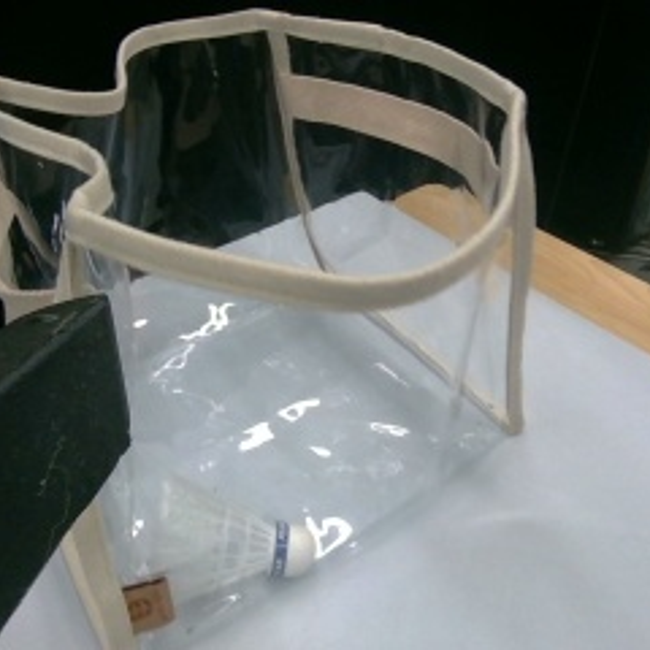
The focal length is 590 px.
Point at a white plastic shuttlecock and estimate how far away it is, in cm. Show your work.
Position in the image: (220, 545)
Endpoints: (213, 592), (244, 511)
Size in the image = √((244 - 213)² + (592 - 511)²) = 87 px
Actual size ≈ 4.3 cm
Distance from the camera = focal length · actual size / size in the image = 590 · 4.3 / 87 = 29.2 cm
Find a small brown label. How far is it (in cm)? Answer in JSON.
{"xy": [147, 594], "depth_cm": 24.0}
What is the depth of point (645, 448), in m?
0.348
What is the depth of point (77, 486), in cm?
7.6
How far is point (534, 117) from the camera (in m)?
1.343
